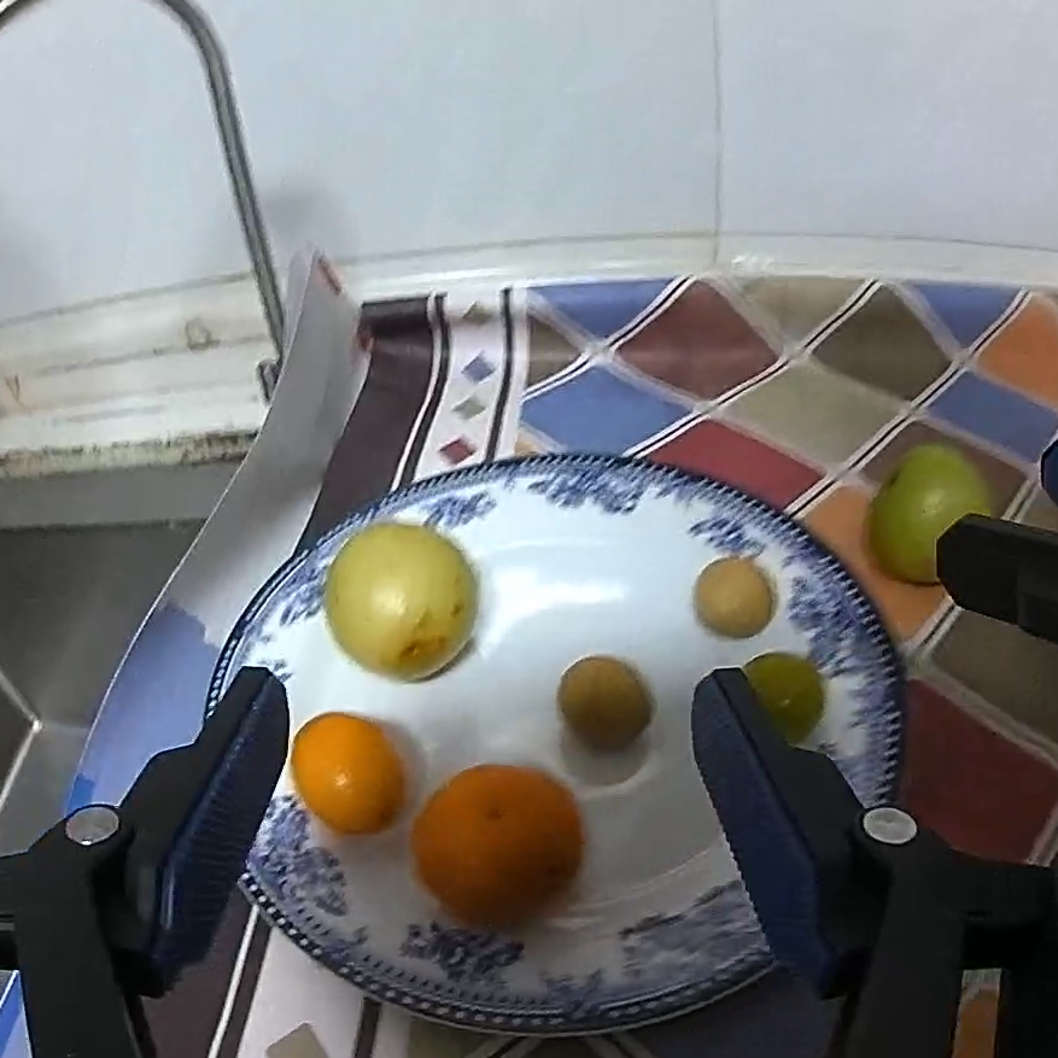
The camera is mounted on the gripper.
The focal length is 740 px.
If the arm on the image's right takes whichever of the two is further right, which does it take, the small green fruit seen at (788, 694) or the yellow fruit seen at (399, 595)?
the small green fruit
Trimming the picture strip by strip from its top, does the small green fruit seen at (788, 694) survive longer than the green apple?
yes
Compared with the right side of the image, does the left side show more or less of the green apple?
less
Shifting my gaze from the yellow fruit seen at (399, 595) to the small green fruit seen at (788, 694) in this shot, do my eyes move left or right?
right
If the photo were rotated a quarter turn clockwise, would the green apple end up nearer the bottom or top?
bottom
